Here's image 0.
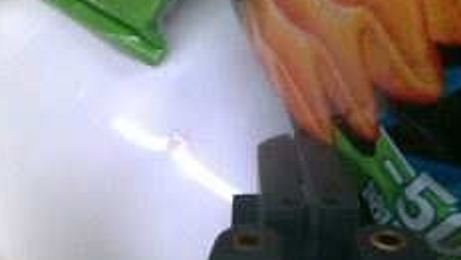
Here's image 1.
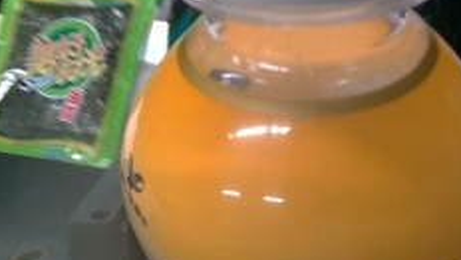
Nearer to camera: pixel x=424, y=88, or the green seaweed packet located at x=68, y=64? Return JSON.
{"result": "pixel x=424, y=88"}

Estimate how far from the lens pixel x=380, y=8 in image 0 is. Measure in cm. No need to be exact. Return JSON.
{"result_cm": 8}

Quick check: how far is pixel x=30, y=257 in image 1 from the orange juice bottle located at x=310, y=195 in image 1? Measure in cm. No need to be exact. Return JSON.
{"result_cm": 4}

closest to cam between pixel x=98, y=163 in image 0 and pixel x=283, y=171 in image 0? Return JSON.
{"result": "pixel x=283, y=171 in image 0"}

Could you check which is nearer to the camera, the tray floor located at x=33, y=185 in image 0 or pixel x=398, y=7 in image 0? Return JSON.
{"result": "pixel x=398, y=7 in image 0"}

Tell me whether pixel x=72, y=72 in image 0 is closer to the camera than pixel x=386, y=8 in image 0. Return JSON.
{"result": false}

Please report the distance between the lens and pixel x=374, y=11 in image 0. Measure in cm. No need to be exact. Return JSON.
{"result_cm": 7}

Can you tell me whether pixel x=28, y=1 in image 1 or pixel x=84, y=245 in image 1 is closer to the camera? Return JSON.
{"result": "pixel x=84, y=245 in image 1"}

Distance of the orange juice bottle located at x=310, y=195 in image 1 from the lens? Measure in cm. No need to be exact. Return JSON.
{"result_cm": 5}

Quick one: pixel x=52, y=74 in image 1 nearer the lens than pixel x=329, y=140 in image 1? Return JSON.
{"result": false}

